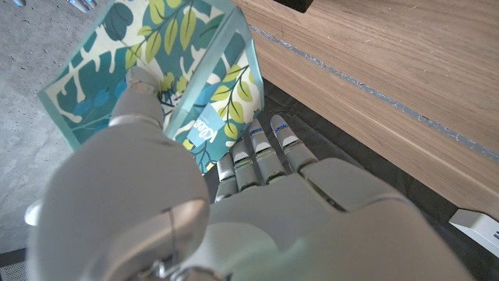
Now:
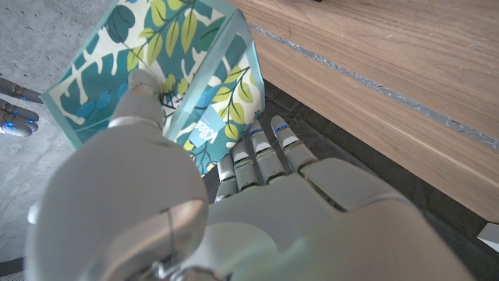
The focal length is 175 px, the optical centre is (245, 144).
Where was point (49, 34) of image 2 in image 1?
[46, 28]
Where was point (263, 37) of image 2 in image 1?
[258, 36]
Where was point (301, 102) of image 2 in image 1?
[294, 98]
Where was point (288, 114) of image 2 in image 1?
[281, 109]
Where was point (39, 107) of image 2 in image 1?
[36, 100]
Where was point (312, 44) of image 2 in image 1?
[302, 44]
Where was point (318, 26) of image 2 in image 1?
[307, 29]
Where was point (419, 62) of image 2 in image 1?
[393, 64]
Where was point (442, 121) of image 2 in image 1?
[415, 117]
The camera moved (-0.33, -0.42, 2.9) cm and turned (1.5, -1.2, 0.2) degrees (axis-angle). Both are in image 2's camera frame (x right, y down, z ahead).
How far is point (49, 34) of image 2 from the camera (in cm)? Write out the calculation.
Match in image 1: (46, 28)
Lens distortion: small, but non-square pixels can throw off triangulation
Estimated depth: about 65.2 cm
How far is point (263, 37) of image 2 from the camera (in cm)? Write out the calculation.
Match in image 1: (258, 36)
Lens distortion: small, but non-square pixels can throw off triangulation
Estimated depth: about 45.9 cm
